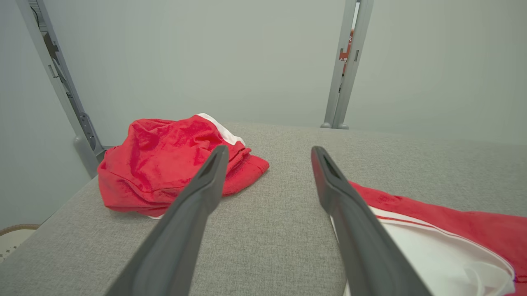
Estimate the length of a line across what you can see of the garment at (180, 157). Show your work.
True span ≈ 20.0 cm
Edges: (98, 184), (241, 138)
Apparent span = √((241 − 98)² + (184 − 138)²) = 150 px
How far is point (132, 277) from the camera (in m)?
0.048
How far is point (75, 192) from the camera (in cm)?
60.3
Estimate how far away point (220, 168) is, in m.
0.090
